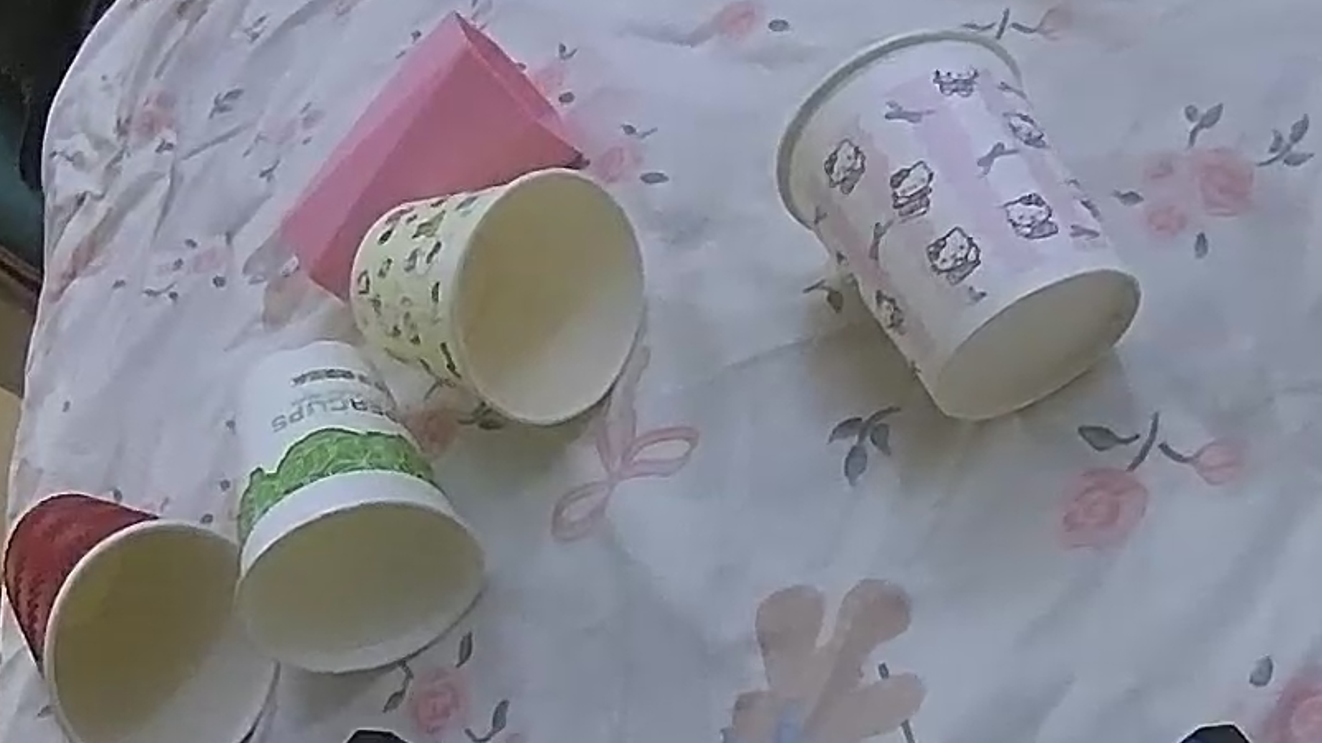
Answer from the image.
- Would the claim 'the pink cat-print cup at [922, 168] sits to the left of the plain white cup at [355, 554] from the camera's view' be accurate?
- No
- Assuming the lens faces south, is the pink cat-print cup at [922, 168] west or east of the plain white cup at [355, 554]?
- West
